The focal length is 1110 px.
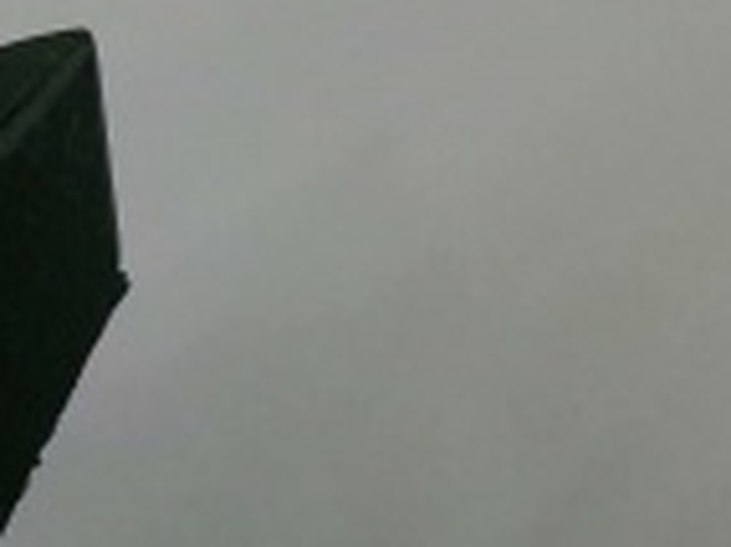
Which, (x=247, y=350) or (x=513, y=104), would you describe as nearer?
(x=247, y=350)

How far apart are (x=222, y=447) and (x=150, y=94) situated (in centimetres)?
7.9

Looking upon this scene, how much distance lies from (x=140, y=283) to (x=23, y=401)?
0.120 metres

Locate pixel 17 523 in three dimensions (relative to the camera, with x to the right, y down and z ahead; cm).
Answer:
(-5.6, 4.0, 18.9)

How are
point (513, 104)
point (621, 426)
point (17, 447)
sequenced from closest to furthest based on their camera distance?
1. point (17, 447)
2. point (621, 426)
3. point (513, 104)

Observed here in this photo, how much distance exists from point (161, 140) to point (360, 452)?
77 mm

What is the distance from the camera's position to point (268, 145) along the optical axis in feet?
0.735

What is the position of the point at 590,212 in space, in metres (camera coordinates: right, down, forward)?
(0.044, -0.012, 0.215)

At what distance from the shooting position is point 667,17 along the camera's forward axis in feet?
0.786

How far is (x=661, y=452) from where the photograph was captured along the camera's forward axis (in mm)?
190

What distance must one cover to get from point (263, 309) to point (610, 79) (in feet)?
0.291

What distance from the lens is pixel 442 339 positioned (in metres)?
0.202

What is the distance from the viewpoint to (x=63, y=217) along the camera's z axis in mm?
95

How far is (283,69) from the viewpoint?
9.21 inches

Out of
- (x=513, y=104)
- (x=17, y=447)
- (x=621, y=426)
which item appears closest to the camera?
(x=17, y=447)

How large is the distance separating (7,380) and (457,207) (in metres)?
0.138

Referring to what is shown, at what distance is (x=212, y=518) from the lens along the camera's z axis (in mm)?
188

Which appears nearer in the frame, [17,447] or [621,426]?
[17,447]

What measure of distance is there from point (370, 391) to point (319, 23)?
0.285ft

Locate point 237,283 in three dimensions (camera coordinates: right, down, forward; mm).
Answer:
(-23, 1, 209)

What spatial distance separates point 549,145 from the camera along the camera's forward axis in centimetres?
22.3

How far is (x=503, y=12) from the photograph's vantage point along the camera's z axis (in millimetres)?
242
